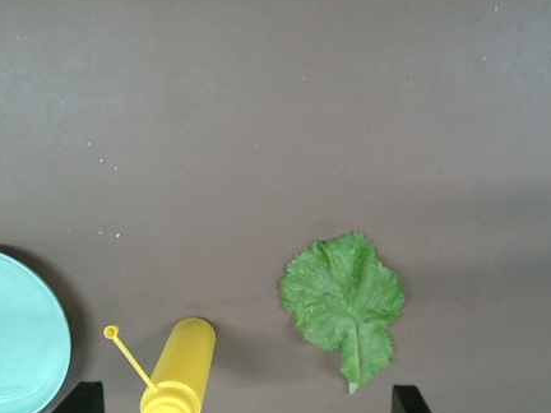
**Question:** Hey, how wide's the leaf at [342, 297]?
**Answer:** Roughly 111 mm.

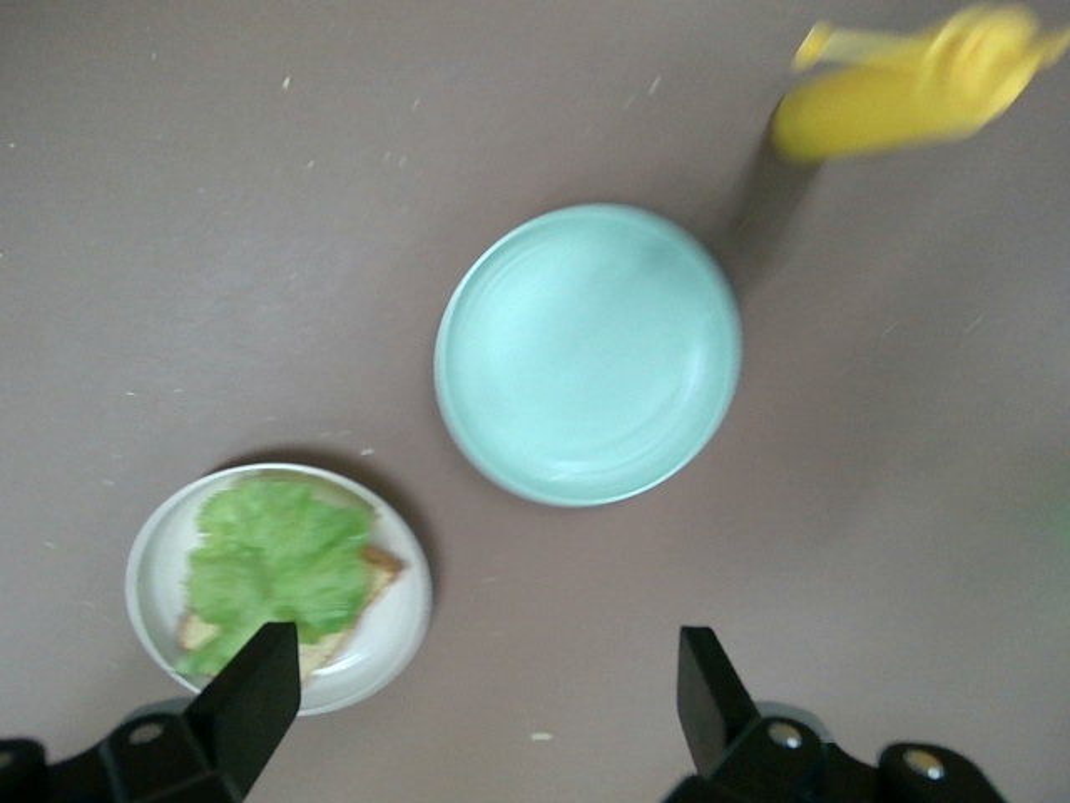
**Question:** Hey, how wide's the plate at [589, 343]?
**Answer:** Roughly 204 mm.

